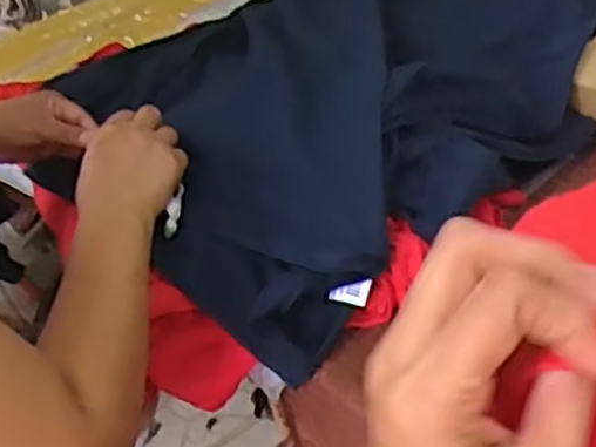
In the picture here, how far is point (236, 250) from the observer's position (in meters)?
0.677

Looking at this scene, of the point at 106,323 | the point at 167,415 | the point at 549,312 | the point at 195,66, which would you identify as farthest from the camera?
the point at 167,415

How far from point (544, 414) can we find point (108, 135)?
51.0 centimetres

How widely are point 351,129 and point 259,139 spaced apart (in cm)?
8.3

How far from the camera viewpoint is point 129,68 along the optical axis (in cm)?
91.9

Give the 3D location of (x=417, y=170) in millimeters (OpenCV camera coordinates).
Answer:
(98, -43, 684)

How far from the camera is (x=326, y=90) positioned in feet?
2.384

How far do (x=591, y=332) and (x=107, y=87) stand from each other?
0.718m

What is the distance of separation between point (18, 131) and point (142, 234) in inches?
8.23

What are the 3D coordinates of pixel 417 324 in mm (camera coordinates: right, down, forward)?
(37, 31, 258)

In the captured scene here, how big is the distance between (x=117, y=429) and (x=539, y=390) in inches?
13.44

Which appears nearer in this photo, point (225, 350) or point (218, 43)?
point (225, 350)

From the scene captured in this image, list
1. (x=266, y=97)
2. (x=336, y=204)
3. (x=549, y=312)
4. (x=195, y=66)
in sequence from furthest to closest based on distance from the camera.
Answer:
(x=195, y=66) → (x=266, y=97) → (x=336, y=204) → (x=549, y=312)

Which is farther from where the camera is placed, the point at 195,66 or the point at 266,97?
the point at 195,66

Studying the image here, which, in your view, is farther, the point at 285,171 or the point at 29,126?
the point at 29,126

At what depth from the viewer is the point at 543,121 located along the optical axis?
754 mm

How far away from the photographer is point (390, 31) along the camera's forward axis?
833 millimetres

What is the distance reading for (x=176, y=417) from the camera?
4.764ft

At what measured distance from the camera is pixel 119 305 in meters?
0.591

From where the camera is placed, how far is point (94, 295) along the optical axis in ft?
1.912

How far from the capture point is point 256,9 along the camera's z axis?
95.1 centimetres

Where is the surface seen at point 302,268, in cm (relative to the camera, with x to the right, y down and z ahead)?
(0.4, 3.4, 64.6)

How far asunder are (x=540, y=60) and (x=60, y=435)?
520mm
